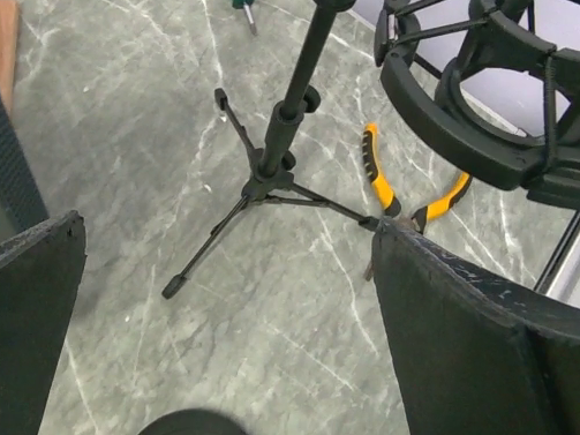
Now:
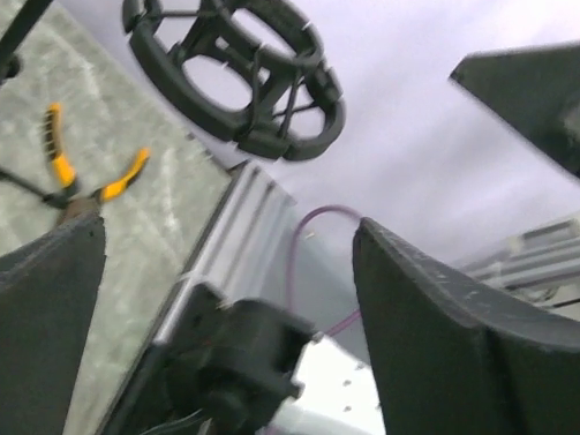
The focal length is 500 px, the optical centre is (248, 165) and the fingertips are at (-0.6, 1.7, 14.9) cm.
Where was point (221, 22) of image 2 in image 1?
[497, 29]
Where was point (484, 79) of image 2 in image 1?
out of view
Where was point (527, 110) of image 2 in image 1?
out of view
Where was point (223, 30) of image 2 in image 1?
[501, 38]
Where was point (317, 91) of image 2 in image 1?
out of view
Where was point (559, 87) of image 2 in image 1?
out of view
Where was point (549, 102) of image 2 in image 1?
out of view
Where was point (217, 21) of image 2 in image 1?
[490, 28]
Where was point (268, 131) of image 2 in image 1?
[576, 171]
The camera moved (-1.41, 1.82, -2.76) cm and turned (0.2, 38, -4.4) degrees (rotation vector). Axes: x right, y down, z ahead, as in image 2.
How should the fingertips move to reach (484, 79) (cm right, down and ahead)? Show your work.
In image 1: out of view, so can't triangulate
Depth by eye ~ 21.2 cm
Right of the camera = (x - centre x) * depth / focal length = (484 - 248) * 21.2 / 500 = 10.0 cm
Down from the camera = (y - centre y) * depth / focal length = (79 - 165) * 21.2 / 500 = -3.6 cm
Offset = (right, down, depth) - fingertips = (10.0, -3.6, 21.2) - (-0.6, 1.7, 14.9) = (10.6, -5.3, 6.3) cm
Would the fingertips close on that exact spot? no
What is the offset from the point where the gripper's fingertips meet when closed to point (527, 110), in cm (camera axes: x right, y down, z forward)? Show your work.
In image 1: out of view, so can't triangulate
Depth by eye ~ 21.3 cm
Right of the camera = (x - centre x) * depth / focal length = (527 - 248) * 21.3 / 500 = 11.9 cm
Down from the camera = (y - centre y) * depth / focal length = (110 - 165) * 21.3 / 500 = -2.3 cm
Offset = (right, down, depth) - fingertips = (11.9, -2.3, 21.3) - (-0.6, 1.7, 14.9) = (12.5, -4.0, 6.4) cm
Would the fingertips close on that exact spot? no
